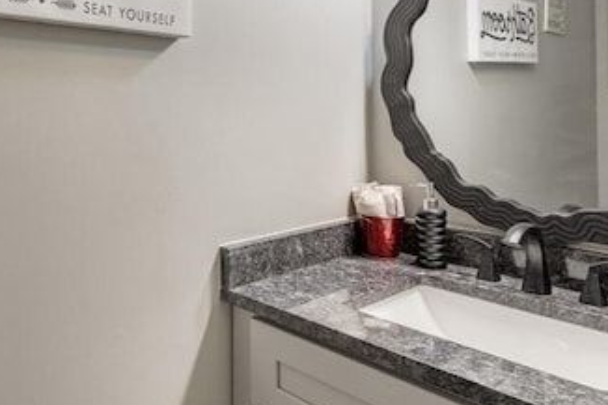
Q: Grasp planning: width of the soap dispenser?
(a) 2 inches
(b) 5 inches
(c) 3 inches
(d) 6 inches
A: (a) 2 inches
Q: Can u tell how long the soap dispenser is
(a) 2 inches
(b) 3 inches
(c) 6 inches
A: (c) 6 inches
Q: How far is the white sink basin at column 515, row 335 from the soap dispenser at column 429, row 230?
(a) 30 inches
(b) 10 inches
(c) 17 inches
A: (b) 10 inches
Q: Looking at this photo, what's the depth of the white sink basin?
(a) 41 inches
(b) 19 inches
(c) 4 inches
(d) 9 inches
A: (a) 41 inches
